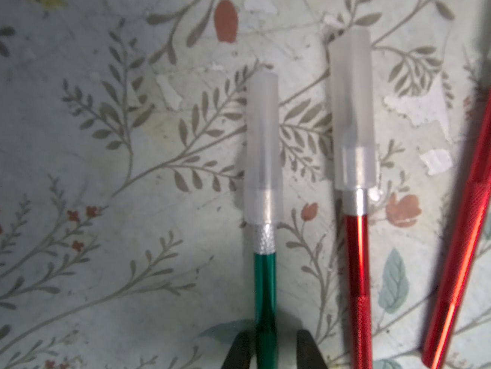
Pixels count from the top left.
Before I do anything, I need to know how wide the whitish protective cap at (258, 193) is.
0.010m

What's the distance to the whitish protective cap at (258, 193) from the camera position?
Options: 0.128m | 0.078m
0.078m

